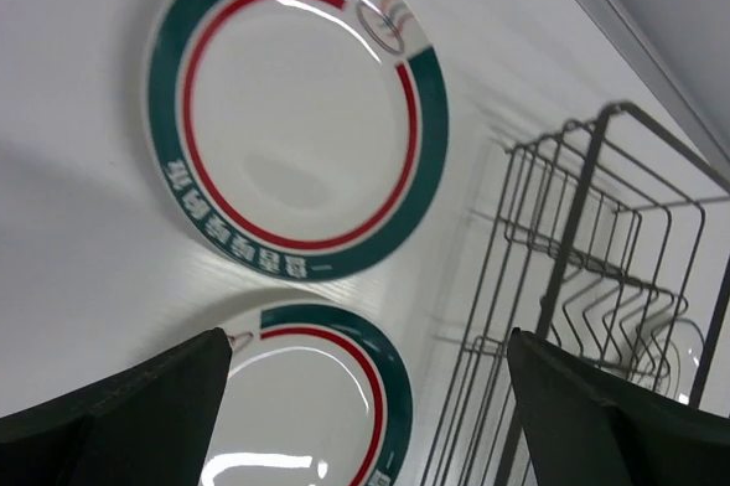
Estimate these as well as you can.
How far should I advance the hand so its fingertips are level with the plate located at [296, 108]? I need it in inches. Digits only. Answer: 7.6
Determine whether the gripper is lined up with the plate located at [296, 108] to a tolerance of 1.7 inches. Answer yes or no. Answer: no
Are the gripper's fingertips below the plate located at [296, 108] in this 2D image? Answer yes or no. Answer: yes
